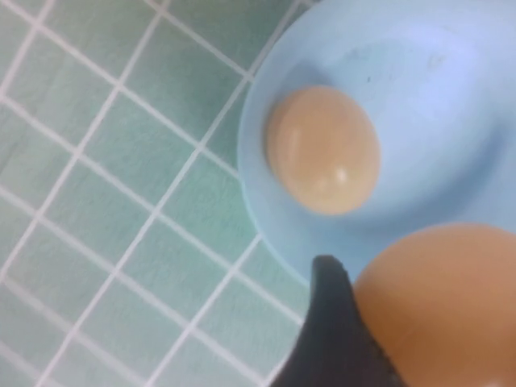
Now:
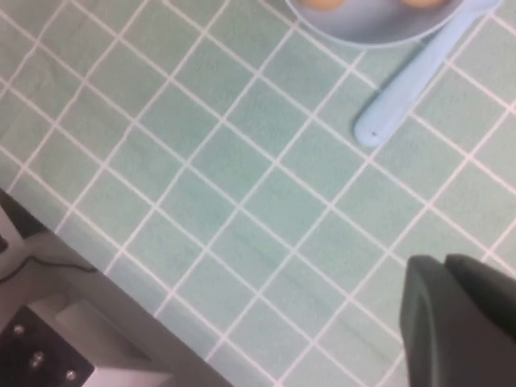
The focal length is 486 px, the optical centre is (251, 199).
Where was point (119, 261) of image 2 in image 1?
out of view
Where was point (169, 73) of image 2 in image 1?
[114, 266]
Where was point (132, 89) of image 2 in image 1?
[67, 285]
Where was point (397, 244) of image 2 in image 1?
out of view
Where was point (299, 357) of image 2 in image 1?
out of view
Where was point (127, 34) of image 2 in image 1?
[51, 213]
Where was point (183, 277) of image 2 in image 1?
out of view
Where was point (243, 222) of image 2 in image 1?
out of view
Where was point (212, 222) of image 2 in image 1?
out of view
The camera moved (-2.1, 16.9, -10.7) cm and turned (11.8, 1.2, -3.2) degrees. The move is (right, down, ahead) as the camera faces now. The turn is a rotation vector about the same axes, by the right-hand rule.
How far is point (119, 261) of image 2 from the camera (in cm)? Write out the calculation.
Match in image 1: out of view, so can't triangulate
Depth ≈ 35.1 cm
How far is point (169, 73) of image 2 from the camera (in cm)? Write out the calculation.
Match in image 1: (114, 266)
Lens distortion: small
Corrected for the turn = (114, 266) rotated by (-11.8, -1.2, 3.2) degrees = (89, 365)
Disparity in y = 365 - 73 = 292 px
Pixels from centre = 365 - 199 = 166 px
Depth = (focal length · move down - pixels from centre · move ahead) / disparity = (486 · 16.9 - 166 · (-10.7)) / 292 = (8213.4 - (-1776.2)) / 292 = 9989.6 / 292 = 34.2 cm
